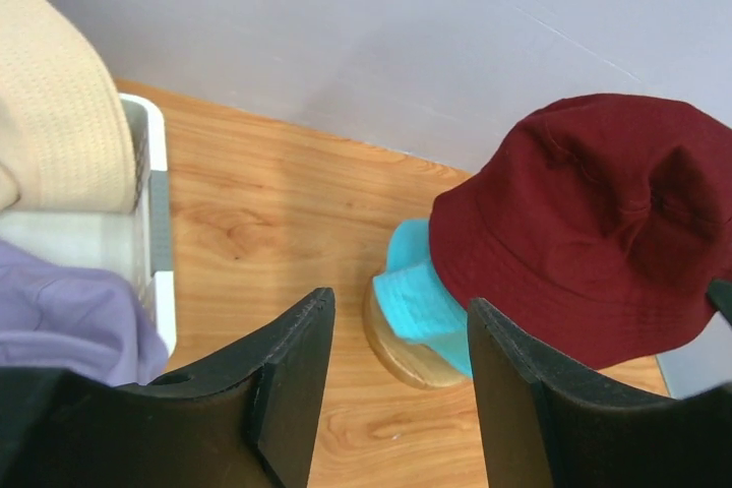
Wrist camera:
Were the dark red hat dragged directly toward the gripper, would it drift left or right in this view? -> left
To place a caption next to the dark red hat inside the gap between the dark red hat and the gripper, should it sit to the right or left of the dark red hat? -> left
